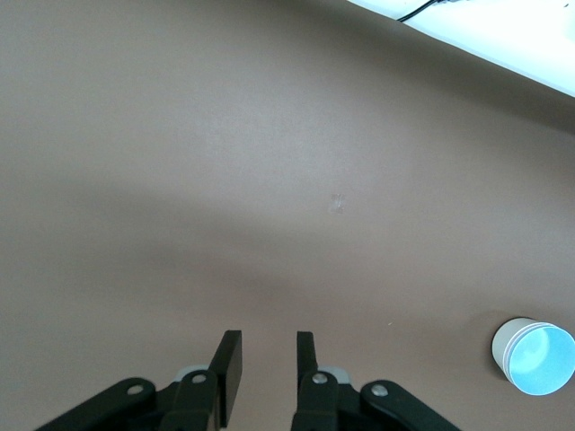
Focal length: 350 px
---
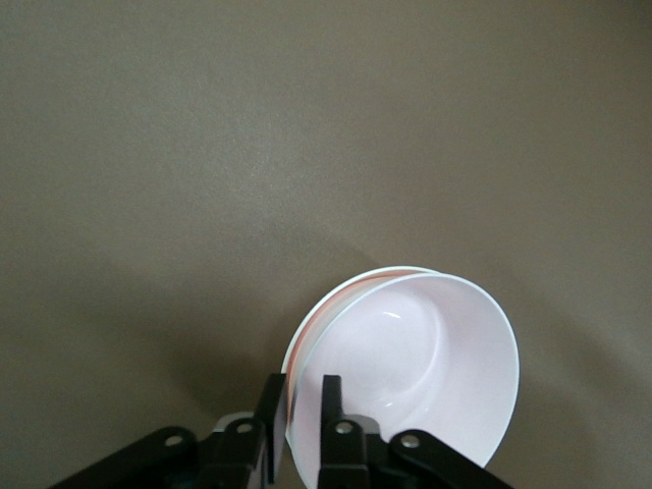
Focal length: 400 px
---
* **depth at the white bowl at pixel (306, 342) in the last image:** 176 mm
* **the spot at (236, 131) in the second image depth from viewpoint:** 212 mm
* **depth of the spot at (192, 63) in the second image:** 206 mm
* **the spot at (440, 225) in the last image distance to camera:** 236 mm
